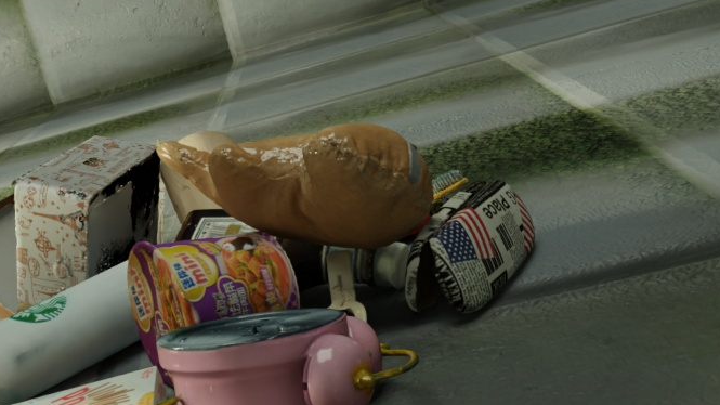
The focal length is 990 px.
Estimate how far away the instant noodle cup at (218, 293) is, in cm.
72.9
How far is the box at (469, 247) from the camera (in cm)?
73.6
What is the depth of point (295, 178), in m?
0.706
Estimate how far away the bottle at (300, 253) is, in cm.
81.5
